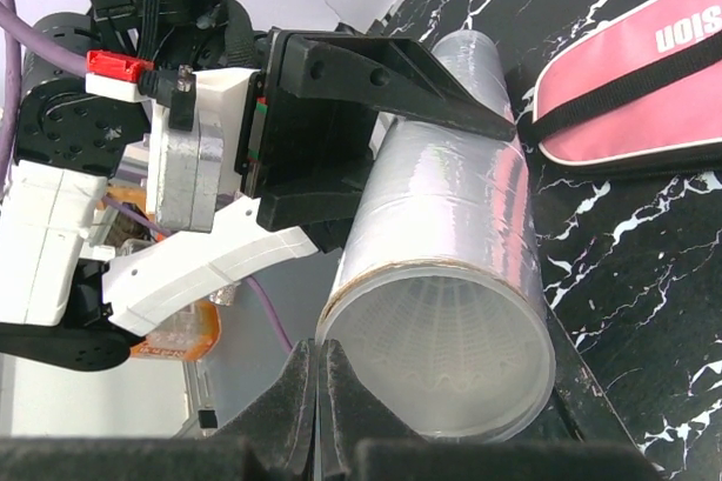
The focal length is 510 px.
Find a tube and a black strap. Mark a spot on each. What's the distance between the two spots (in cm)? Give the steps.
Tube: pixel (433, 315), depth ≈ 17.3 cm
Black strap: pixel (675, 66), depth ≈ 32.6 cm
Gap across the image ≈ 24.4 cm
Depth gap = 32.6 - 17.3 = 15.3 cm
Total distance = √(gap across the image² + depth gap²) = √(24.4² + 15.3²) = 28.8 cm
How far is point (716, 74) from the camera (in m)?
0.309
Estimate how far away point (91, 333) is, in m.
0.438
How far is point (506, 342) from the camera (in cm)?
15.8
